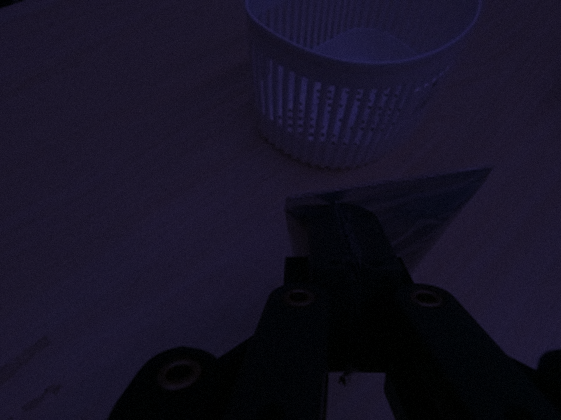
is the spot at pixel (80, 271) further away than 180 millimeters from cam yes
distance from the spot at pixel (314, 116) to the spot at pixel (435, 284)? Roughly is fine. ~133 millimeters
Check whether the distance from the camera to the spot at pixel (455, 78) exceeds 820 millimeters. no
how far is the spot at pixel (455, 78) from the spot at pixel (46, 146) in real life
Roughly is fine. ~351 millimeters
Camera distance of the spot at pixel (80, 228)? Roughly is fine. ~252 millimeters
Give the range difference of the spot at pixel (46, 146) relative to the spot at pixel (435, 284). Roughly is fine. ~47 millimeters
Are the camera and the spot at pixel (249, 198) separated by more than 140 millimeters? yes
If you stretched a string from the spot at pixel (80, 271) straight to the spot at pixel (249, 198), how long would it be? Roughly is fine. ~114 millimeters
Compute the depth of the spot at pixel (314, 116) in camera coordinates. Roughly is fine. ~238 millimeters
